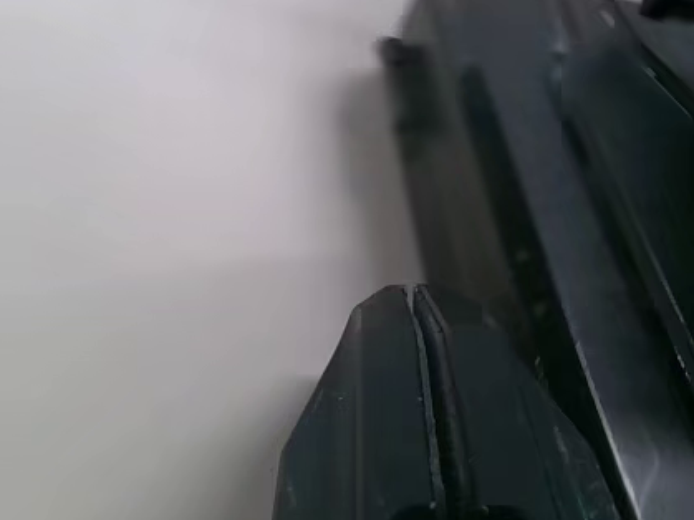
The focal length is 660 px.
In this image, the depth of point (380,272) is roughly 0.12 meters.
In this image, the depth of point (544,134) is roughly 0.12 meters.
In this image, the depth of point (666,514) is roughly 0.08 meters.
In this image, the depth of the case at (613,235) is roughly 0.10 meters.
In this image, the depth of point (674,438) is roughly 0.08 meters.
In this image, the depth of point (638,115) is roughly 0.13 meters.
